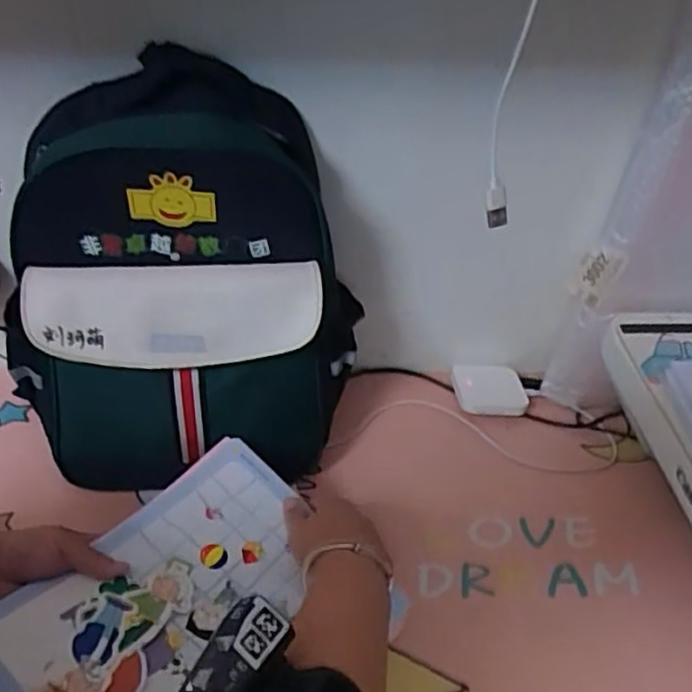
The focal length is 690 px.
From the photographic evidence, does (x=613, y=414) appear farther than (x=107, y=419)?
Yes

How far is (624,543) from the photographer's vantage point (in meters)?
0.678

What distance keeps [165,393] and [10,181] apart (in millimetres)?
250

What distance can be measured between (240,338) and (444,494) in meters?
0.272

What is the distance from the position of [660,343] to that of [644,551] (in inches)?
7.82

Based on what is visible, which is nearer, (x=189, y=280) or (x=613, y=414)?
(x=189, y=280)

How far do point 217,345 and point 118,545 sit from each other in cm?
18.3

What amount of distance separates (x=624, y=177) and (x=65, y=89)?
48.5 centimetres

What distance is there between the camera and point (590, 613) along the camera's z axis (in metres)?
0.625

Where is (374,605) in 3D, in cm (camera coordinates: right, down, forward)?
(1.8, 16.5, 42.8)

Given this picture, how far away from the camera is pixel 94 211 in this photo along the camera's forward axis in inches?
21.43

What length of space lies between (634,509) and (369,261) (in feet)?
1.225

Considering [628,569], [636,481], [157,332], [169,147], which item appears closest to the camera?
[169,147]

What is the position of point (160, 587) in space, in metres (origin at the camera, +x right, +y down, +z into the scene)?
(-0.142, 0.185, 0.504)

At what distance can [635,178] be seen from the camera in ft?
2.144

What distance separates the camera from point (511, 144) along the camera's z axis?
0.601 metres

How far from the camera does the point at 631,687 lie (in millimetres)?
573

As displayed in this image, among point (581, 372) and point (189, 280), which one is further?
point (581, 372)

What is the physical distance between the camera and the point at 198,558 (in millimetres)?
535

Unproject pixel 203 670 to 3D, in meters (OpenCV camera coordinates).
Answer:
(-0.070, 0.160, 0.322)

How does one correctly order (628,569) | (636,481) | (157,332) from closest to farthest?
(157,332), (628,569), (636,481)

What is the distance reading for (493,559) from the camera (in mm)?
648

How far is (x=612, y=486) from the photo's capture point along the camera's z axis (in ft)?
2.410
